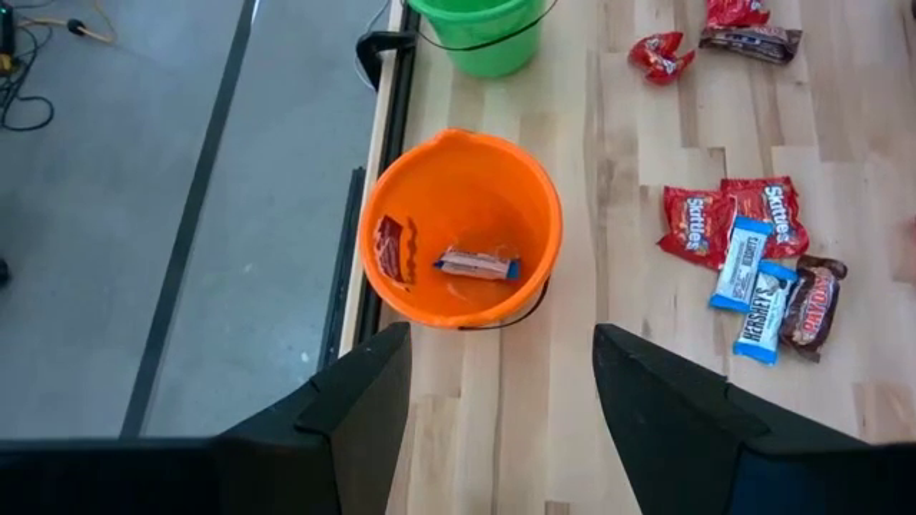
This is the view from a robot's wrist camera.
Taking the top-left corner as the origin, which would have the minimum y pixel coordinate, the dark brown candy bar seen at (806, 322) or the orange pail? -> The orange pail.
A horizontal line sweeps down the photo from the top edge. Which of the orange pail or the dark brown candy bar does it touch first? -> The orange pail.
For someone opposite the camera, to bring the dark brown candy bar closer to the orange pail, should I say move it to your left or right? -> Right.
If the camera were level and pointing due south, would the dark brown candy bar be toward the east or west? -> West.
Suppose the red candy seen at (697, 209) gets nudged to the left in the picture; would it end up more centred? -> Yes.
In a horizontally flipped copy of this photo, is the orange pail to the right or left of the red candy seen at (697, 209)? -> Right.
